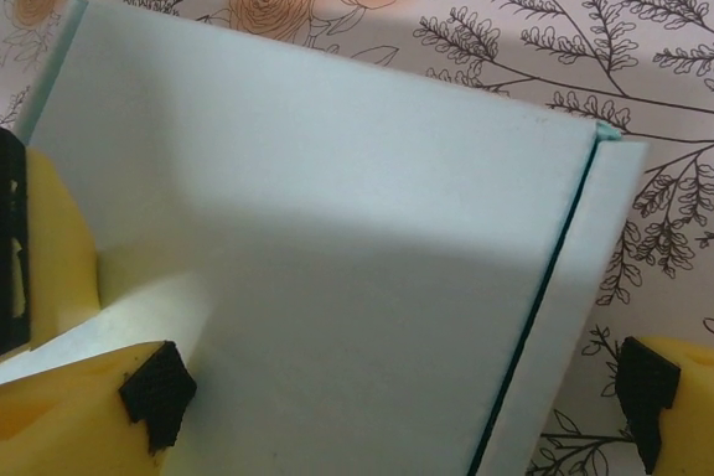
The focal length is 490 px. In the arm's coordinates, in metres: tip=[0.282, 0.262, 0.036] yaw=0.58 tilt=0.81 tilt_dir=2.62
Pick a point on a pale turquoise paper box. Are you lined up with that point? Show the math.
Pale turquoise paper box: pixel (366, 247)
Spot straight below the gripper: (402, 362)
Offset right in the picture ~ -0.002 m
Offset up in the picture ~ 0.022 m
Picture right, in the arm's axes = (cos(yaw), sin(yaw)) = (cos(0.58), sin(0.58)) = (0.836, 0.548)
Picture up, in the arm's axes = (-sin(yaw), cos(yaw)) = (-0.548, 0.836)
Move = offset right * picture right + offset up * picture up = -0.002 * (0.836, 0.548) + 0.022 * (-0.548, 0.836) = (-0.014, 0.017) m
Target = tip + move = (0.282, 0.262) + (-0.014, 0.017) = (0.268, 0.279) m
Length of the move = sqrt((-0.014)**2 + 0.017**2) = 0.022 m
Lined up (within 0.02 m)? 0.022 >= 0.02, so no
